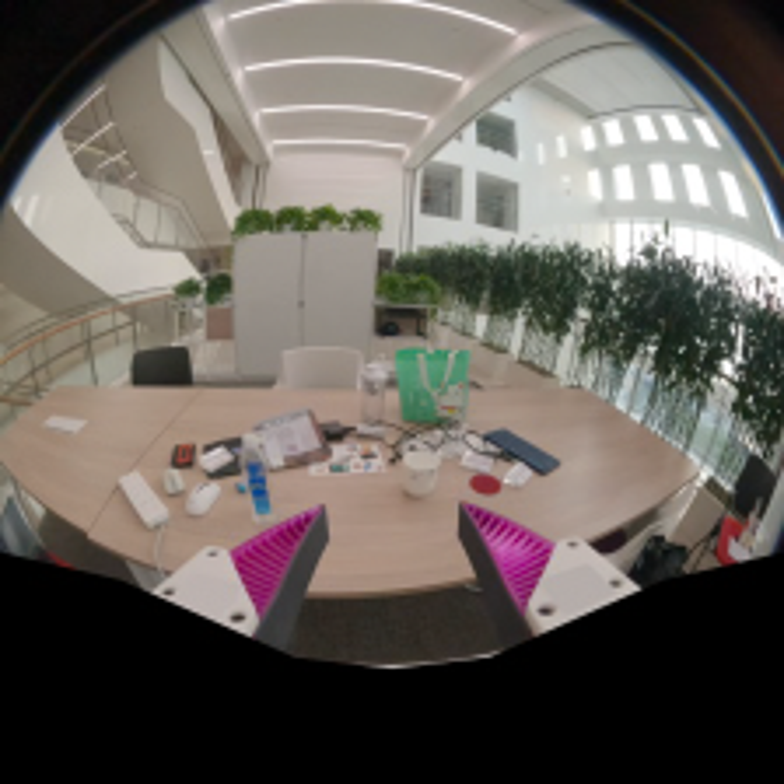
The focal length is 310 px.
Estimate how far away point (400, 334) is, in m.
3.780
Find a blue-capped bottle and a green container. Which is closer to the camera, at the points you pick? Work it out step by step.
Blue-capped bottle: pixel (253, 484), depth ≈ 54.7 cm
Green container: pixel (425, 383), depth ≈ 106.3 cm
Comparison: 54.7 < 106.3
Answer: blue-capped bottle
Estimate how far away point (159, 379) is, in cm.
140.8
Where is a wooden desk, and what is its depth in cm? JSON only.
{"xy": [351, 526], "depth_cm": 60.4}
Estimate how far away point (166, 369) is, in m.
1.434
